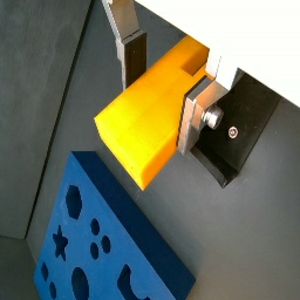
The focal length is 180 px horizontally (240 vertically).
If I'm looking through this camera, how far away is the bar @ [146, 130]?
130 millimetres
The spot at pixel [287, 170] is further than the spot at pixel [135, 145] by how much?
61 millimetres
Which would the camera see as farther away: the spot at pixel [219, 194] or the spot at pixel [51, 284]?
the spot at pixel [51, 284]
is the spot at pixel [32, 102] closer than 220 millimetres to the camera
no
i need the depth for the spot at pixel [10, 209]
444 millimetres
